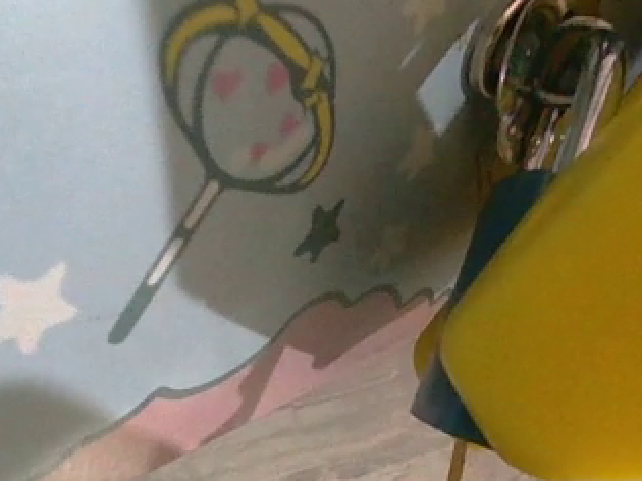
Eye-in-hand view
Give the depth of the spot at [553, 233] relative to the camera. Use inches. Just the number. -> 2.4
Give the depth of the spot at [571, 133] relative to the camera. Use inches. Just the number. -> 3.2
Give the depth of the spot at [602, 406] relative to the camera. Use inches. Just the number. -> 2.4
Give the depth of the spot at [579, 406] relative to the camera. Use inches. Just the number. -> 2.5
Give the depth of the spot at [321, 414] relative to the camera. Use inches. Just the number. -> 7.1
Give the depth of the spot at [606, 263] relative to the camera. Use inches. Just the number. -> 2.3
